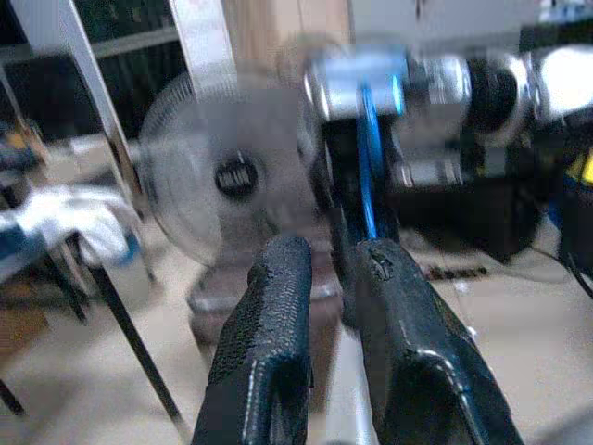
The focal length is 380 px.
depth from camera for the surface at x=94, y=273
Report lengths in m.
Judging by eye, the surface at x=94, y=273 is 0.850 m from the camera.
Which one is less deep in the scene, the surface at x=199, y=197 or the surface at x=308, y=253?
Looking at the surface at x=199, y=197 and the surface at x=308, y=253, the camera sits closer to the surface at x=308, y=253.
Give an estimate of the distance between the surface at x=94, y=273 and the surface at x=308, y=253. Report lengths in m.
The distance of the surface at x=94, y=273 from the surface at x=308, y=253 is about 0.898 m.
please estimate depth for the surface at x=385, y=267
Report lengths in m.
Seen from the camera, the surface at x=385, y=267 lies at a depth of 0.077 m.
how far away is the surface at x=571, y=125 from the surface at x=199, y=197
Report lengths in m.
The surface at x=199, y=197 and the surface at x=571, y=125 sit about 0.680 m from each other.
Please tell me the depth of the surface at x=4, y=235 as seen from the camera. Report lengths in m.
From where the picture was taken, the surface at x=4, y=235 is about 0.661 m away.
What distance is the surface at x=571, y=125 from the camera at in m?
Seen from the camera, the surface at x=571, y=125 lies at a depth of 0.292 m.
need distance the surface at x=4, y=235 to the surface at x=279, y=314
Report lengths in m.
The straight-line distance between the surface at x=4, y=235 and the surface at x=279, y=314 is 0.790 m.
